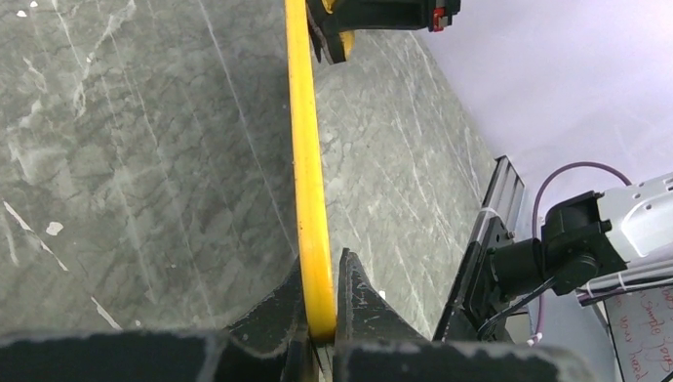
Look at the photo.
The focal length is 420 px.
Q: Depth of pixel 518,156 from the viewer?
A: 28.9 in
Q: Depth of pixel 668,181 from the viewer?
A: 15.5 in
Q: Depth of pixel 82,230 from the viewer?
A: 8.4 in
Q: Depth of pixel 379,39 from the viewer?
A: 21.6 in
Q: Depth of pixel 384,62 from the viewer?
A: 21.0 in
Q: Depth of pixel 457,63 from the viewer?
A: 27.3 in
